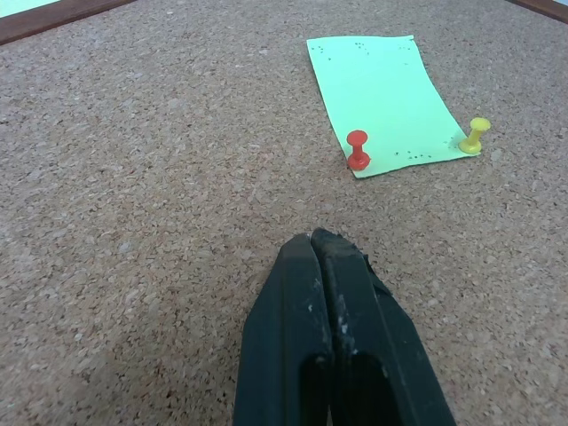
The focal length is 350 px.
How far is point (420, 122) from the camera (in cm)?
14.3
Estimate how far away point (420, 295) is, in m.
0.100
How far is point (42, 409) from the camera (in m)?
0.078
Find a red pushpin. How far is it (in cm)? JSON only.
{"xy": [357, 149], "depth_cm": 11.8}
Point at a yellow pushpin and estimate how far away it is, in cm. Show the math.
Position in the image: (477, 135)
Edge pixels: (467, 152), (484, 118)
Span in the image = √((484 - 467)² + (152 - 118)²) = 38 px
Real span ≈ 1.3 cm
Distance from the camera = focal length × real span / span in the image = 350 × 1.3 / 38 = 12.0 cm
